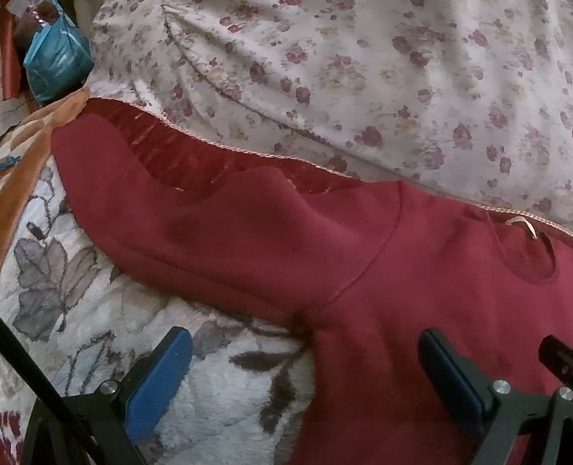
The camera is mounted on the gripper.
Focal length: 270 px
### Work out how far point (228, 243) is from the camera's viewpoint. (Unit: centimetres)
I'd estimate 18.5 cm.

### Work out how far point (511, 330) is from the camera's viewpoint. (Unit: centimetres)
I'd estimate 12.9 cm.

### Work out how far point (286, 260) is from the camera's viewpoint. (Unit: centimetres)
I'd estimate 16.7 cm.

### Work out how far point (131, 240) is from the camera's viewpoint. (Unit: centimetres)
I'd estimate 19.3 cm.

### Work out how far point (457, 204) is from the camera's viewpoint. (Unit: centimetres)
I'd estimate 24.9 cm.

